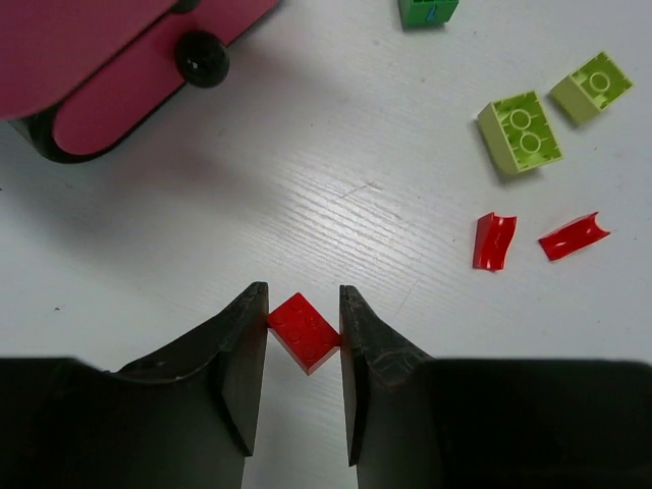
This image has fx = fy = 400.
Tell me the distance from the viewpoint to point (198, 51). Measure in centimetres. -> roughly 21.9 cm
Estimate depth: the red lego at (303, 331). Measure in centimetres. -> roughly 13.7 cm
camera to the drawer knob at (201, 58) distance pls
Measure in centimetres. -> roughly 22.0 cm
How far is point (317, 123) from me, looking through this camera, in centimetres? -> roughly 26.0 cm
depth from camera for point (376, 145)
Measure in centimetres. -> roughly 26.1 cm
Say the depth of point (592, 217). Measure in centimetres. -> roughly 24.8 cm
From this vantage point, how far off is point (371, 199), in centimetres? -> roughly 25.5 cm
